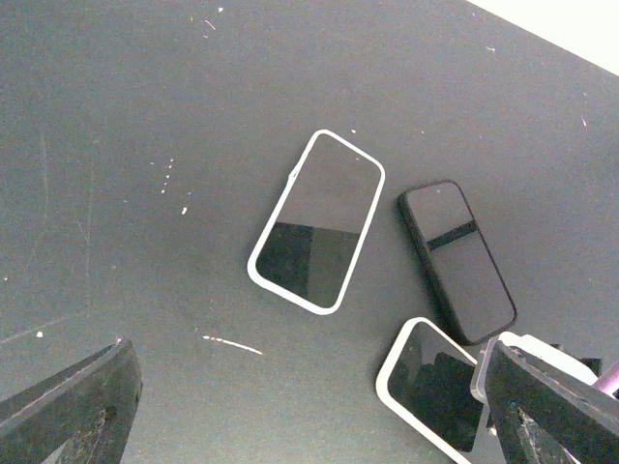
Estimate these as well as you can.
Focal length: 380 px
Operator: Would a person facing the camera need to reach to their right to get the all-black phone?
Robot: no
Operator: Would the centre of the photo get closer to the all-black phone if the all-black phone were nudged slightly leftward?
Robot: yes
